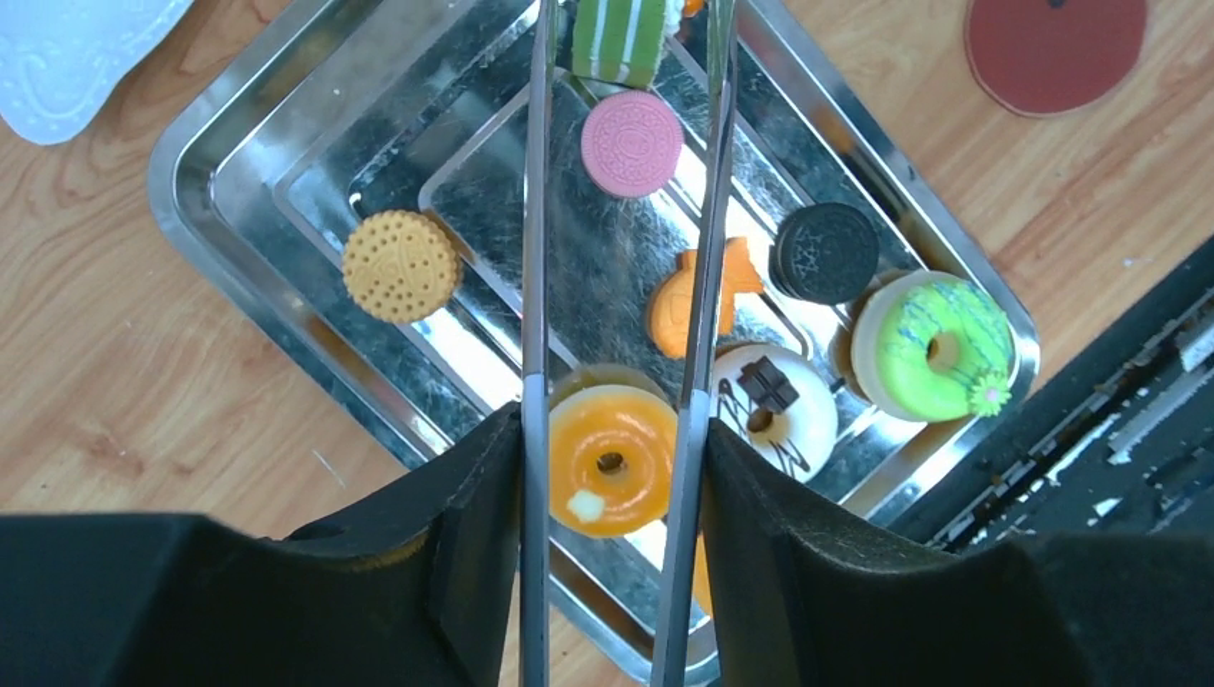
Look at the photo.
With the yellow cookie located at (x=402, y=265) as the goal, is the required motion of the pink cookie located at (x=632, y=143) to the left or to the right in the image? left
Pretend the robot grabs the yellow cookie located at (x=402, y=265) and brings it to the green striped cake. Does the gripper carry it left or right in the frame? right
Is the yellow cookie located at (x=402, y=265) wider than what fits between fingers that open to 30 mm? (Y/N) Y
